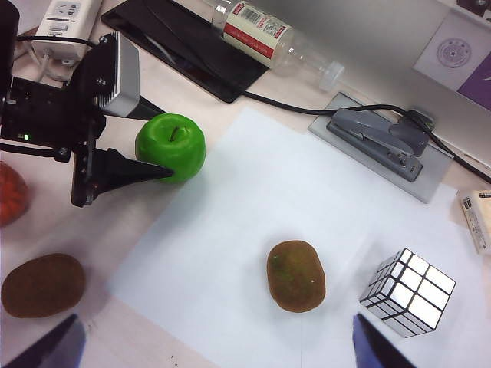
How far forward of the tool tip is the white sheet at column 253, row 199, along the tool axis? (in centimeters) Roughly is fine. Use a full sentence.
Moving straight along its axis, the tool tip reaches the level of the white sheet at column 253, row 199 after 30 centimeters.
